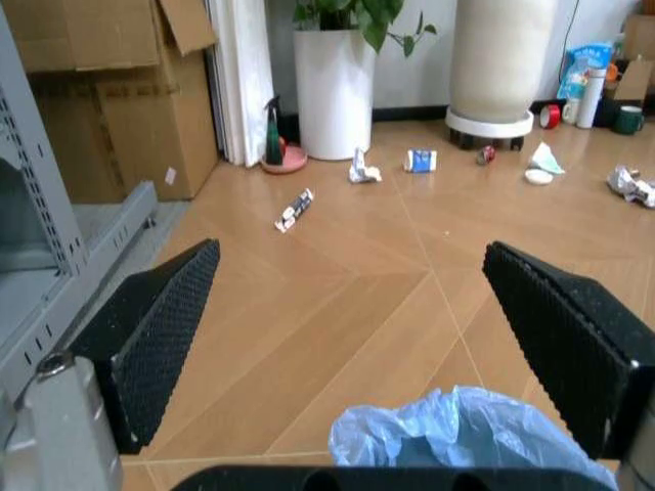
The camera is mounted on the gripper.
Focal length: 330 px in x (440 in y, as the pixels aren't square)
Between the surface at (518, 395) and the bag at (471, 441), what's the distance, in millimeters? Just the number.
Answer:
387
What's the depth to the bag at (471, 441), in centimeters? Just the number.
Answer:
28.7
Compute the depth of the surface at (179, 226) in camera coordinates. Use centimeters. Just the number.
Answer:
109.3
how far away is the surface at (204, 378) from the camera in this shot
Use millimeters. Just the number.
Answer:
646
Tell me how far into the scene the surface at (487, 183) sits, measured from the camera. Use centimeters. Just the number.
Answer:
126.7
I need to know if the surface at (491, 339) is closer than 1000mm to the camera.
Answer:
yes
